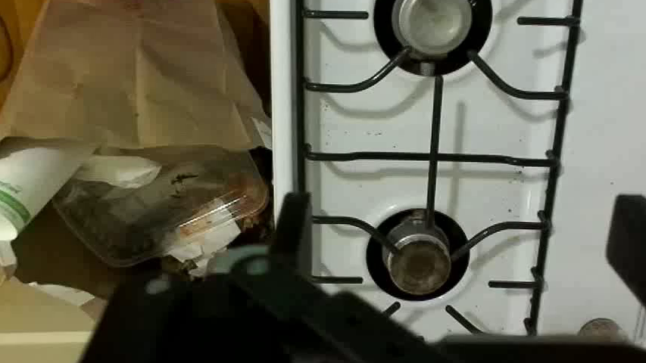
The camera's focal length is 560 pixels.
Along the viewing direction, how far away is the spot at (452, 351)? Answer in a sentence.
It's roughly 93 millimetres from the lens.
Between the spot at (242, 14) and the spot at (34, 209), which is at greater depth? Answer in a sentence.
That would be the spot at (242, 14).
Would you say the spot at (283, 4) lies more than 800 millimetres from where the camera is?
no
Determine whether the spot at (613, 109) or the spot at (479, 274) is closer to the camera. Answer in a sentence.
The spot at (613, 109) is in front.
